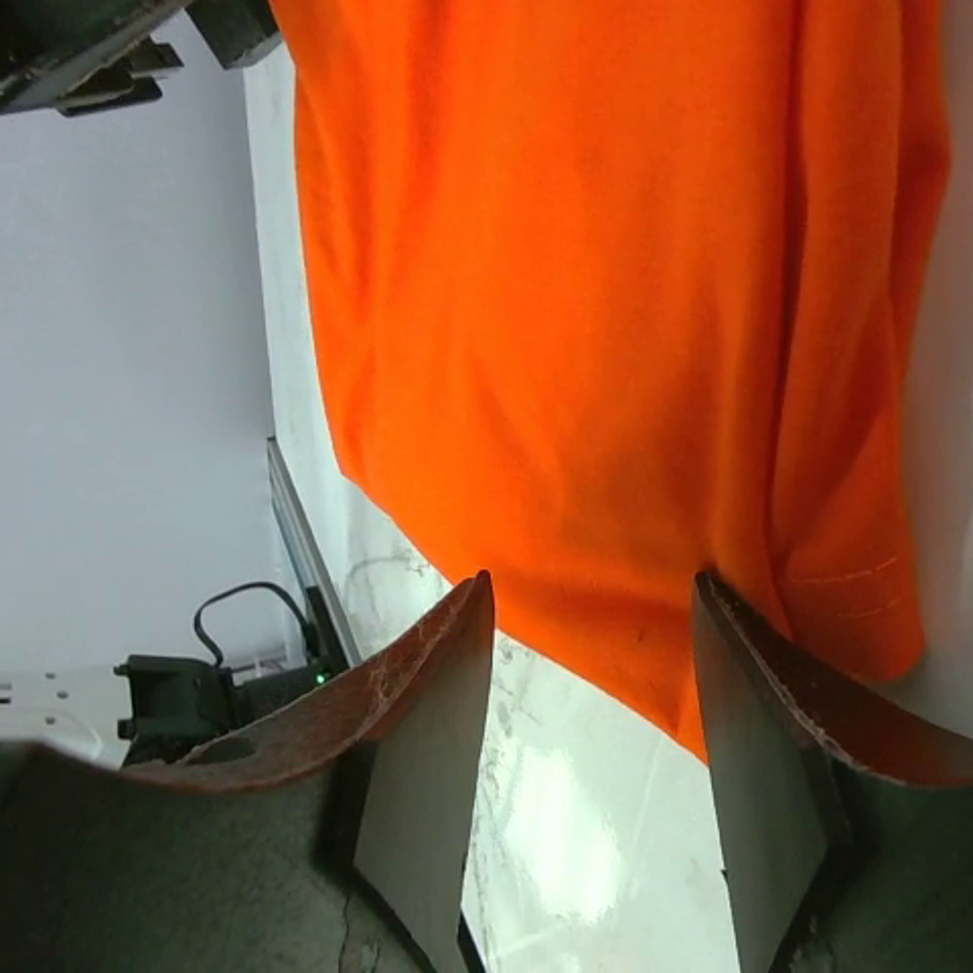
Please estimate the fingertips' distance from the orange cloth at pixel (617,234).
A. 67 millimetres B. 28 millimetres C. 44 millimetres D. 103 millimetres
Answer:
A
